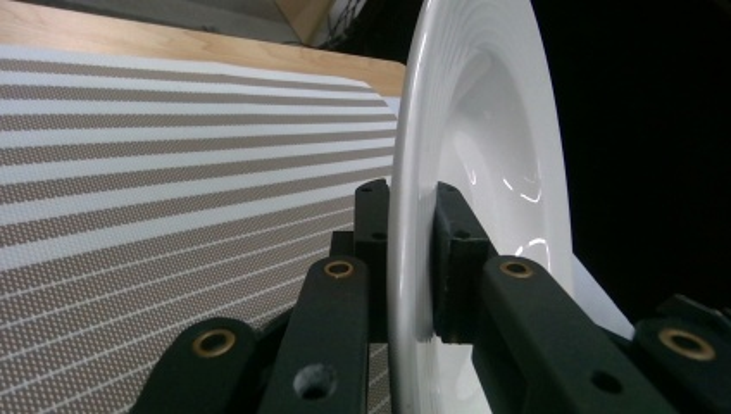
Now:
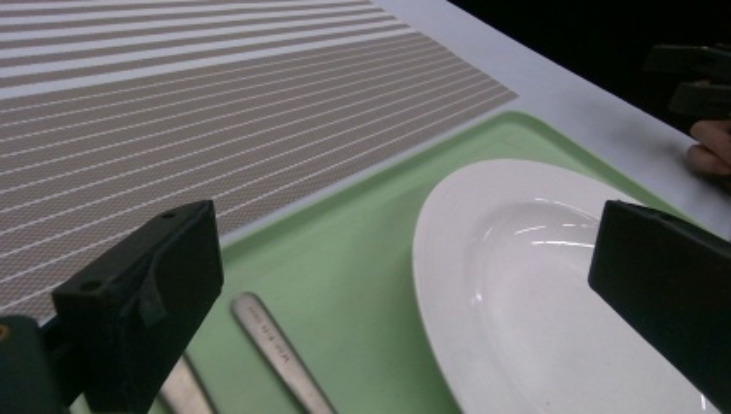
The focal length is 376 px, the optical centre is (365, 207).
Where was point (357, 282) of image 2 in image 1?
out of view
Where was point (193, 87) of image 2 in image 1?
[150, 278]
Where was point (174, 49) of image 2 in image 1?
[141, 190]
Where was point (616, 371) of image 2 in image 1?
out of view
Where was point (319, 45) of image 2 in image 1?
[330, 193]
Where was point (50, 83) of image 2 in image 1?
out of view
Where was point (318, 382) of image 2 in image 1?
out of view
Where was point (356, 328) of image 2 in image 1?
out of view
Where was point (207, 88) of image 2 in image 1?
[170, 283]
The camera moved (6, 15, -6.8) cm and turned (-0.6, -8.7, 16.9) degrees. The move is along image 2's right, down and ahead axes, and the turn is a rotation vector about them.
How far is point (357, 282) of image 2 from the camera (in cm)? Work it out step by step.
In image 1: out of view, so can't triangulate
Depth ≈ 19.4 cm
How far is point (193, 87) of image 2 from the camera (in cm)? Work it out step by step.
In image 1: (150, 278)
Lens distortion: small
Without the rotation = (150, 278) rotated by (0.6, 8.7, -16.9) degrees = (246, 317)
Shift in y = 317 − 87 = 230 px
Pixels from centre = 317 − 207 = 110 px
Depth = (focal length × move down − pixels from centre × move ahead) ÷ shift = (376 × 15 − 110 × (-6.8)) ÷ 230 = (5640 − (-748)) ÷ 230 = 6388 ÷ 230 = 27.8 cm
